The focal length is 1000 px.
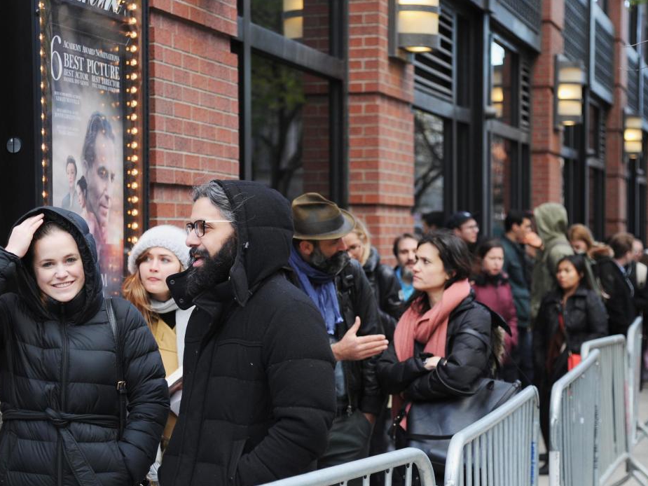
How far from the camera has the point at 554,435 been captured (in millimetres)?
4607

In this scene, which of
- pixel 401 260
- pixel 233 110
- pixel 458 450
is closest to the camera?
pixel 458 450

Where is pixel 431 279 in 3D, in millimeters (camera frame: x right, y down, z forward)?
(533, 183, 5001)

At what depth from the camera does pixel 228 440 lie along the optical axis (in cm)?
290

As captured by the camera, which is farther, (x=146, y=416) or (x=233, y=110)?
(x=233, y=110)

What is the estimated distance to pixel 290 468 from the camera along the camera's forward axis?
2.84m

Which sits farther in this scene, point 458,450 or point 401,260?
point 401,260

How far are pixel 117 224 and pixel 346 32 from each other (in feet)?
12.7

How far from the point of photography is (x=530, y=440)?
4.34m

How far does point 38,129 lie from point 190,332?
5.15 feet

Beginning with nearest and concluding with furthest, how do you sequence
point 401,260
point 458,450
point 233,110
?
point 458,450, point 233,110, point 401,260

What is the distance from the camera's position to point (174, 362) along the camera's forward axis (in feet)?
14.0

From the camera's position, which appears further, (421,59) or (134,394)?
(421,59)

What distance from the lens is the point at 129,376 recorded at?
3305 mm

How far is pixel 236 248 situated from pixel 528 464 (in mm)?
1941

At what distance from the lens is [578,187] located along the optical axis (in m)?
18.5

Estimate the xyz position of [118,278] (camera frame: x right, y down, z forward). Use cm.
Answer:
(-104, 18, 501)

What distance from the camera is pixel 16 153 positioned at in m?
4.24

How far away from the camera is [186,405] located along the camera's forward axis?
3020 millimetres

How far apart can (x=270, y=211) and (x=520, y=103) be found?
11.6 metres

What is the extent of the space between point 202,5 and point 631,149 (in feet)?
56.2

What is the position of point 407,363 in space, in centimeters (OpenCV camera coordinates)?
(39, 57, 476)

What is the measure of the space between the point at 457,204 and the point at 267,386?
8.73 metres
